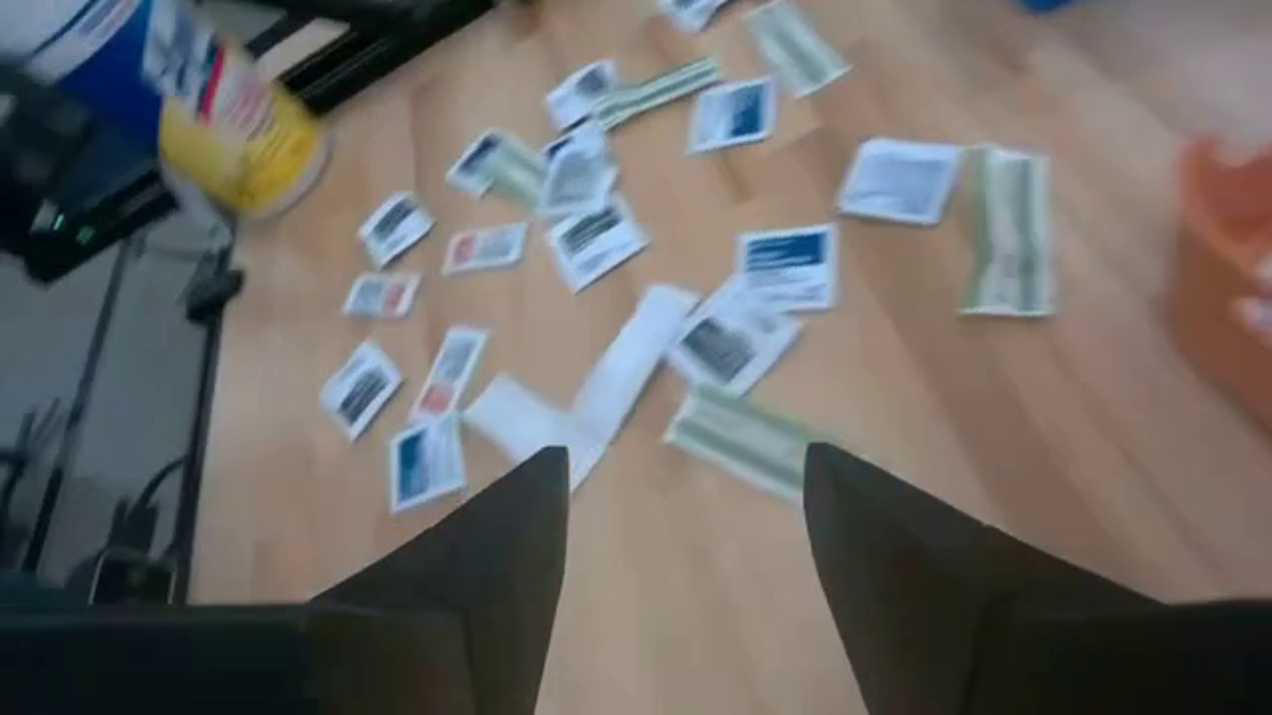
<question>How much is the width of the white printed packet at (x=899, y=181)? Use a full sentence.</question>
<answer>The breadth of the white printed packet at (x=899, y=181) is about 0.049 m.</answer>
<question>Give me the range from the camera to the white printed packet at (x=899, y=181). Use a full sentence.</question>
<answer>The depth of the white printed packet at (x=899, y=181) is 0.323 m.</answer>
